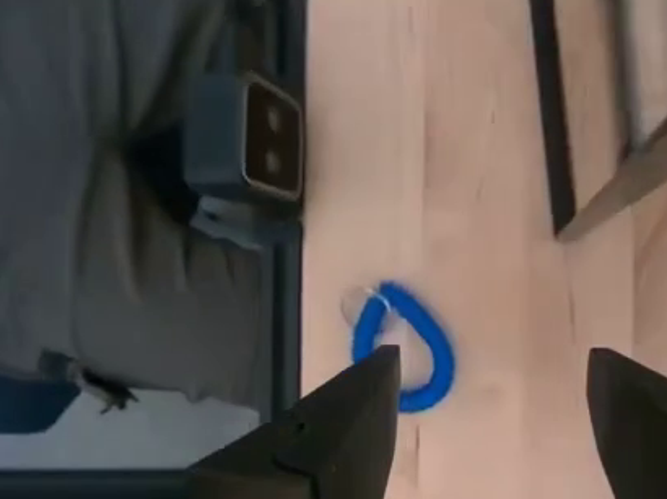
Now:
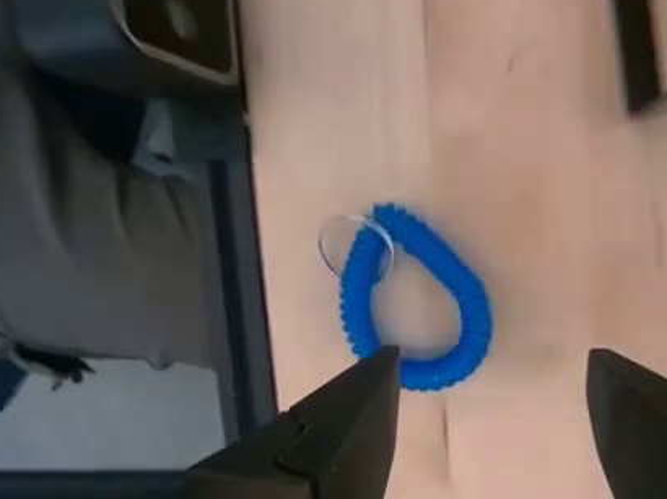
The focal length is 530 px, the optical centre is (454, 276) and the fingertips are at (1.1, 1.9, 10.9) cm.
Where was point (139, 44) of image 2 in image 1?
[249, 181]
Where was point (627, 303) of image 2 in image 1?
[549, 361]
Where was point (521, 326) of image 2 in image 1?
[474, 372]
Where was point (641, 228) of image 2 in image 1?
[560, 312]
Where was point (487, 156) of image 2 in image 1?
[459, 254]
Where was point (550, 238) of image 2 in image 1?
[498, 312]
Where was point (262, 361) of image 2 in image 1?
[293, 386]
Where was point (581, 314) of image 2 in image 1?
[517, 366]
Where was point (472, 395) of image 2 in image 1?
[437, 421]
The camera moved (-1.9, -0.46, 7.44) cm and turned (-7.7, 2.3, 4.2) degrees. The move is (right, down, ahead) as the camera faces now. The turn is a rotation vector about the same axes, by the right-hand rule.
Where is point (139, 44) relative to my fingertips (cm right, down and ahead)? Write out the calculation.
Same point in image 1: (249, 181)
Lens distortion: small
Corrected for the turn = (249, 181) rotated by (7.7, -2.3, -4.2) degrees = (208, 120)
Disparity in y = 120 - 44 = 76 px
Pixels from centre = 120 - 276 = -156 px
Depth = (focal length * move down - pixels from centre * move ahead) / disparity = (530 * (-0.46) - (-156) * 7.44) / 76 = (-243.8 - (-1160.64)) / 76 = 916.84 / 76 = 12.1 cm
Right of the camera = (x - centre x) * depth / focal length = (139 - 454) * 12.1 / 530 = -7.2 cm
Down from the camera = (y - centre y) * depth / focal length = (44 - 276) * 12.1 / 530 = -5.3 cm
Offset = (right, down, depth) - fingertips = (-7.2, -5.3, 12.1) - (1.1, 1.9, 10.9) = (-8.3, -7.2, 1.2) cm
Would the fingertips close on that exact spot? no
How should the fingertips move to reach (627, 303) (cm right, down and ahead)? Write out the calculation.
Same point in image 1: (549, 361)
Lens distortion: small
Corrected for the turn = (549, 361) rotated by (7.7, -2.3, -4.2) degrees = (529, 283)
Disparity in x = 529 - 627 = -98 px
Pixels from centre = 529 - 454 = 75 px
Depth = (focal length * move right - pixels from centre * move ahead) / disparity = (530 * (-1.9) - 75 * 7.44) / (-98) = (-1007 - 558) / (-98) = -1565 / (-98) = 16.0 cm
Right of the camera = (x - centre x) * depth / focal length = (627 - 454) * 16.0 / 530 = 5.2 cm
Down from the camera = (y - centre y) * depth / focal length = (303 - 276) * 16.0 / 530 = 0.8 cm
Offset = (right, down, depth) - fingertips = (5.2, 0.8, 16.0) - (1.1, 1.9, 10.9) = (4.1, -1.1, 5.1) cm
Would the fingertips close on that exact spot? no
